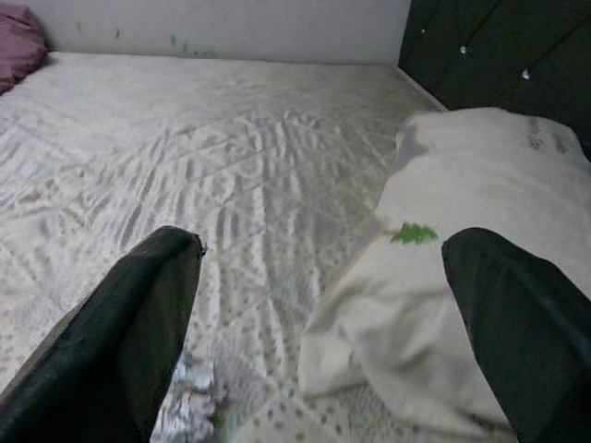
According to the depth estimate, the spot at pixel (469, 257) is nine centimetres from the camera.
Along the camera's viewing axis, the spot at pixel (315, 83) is one hundred nineteen centimetres out.
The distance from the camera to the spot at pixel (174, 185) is sixty-eight centimetres.
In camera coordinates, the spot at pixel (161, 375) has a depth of eight centimetres.
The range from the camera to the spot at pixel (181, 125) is eighty-nine centimetres.
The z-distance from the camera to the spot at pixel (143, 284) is seven centimetres.
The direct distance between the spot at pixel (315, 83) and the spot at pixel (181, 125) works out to forty-nine centimetres.
